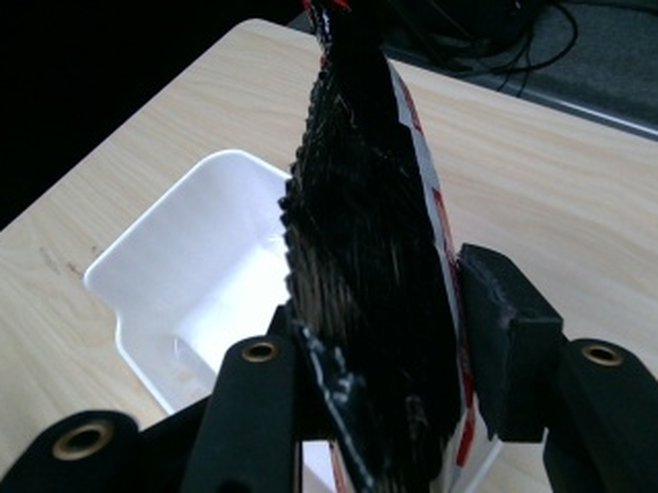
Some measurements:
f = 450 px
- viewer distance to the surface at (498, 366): 7 centimeters
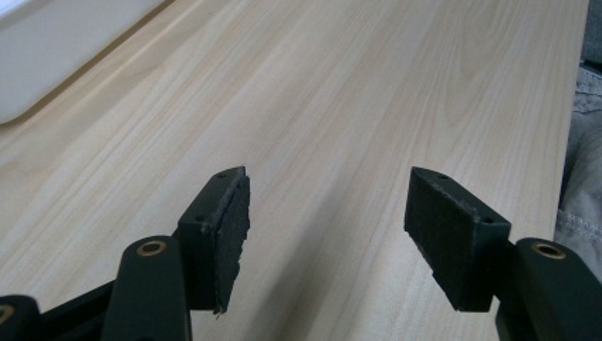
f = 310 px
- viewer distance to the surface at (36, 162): 15 centimeters
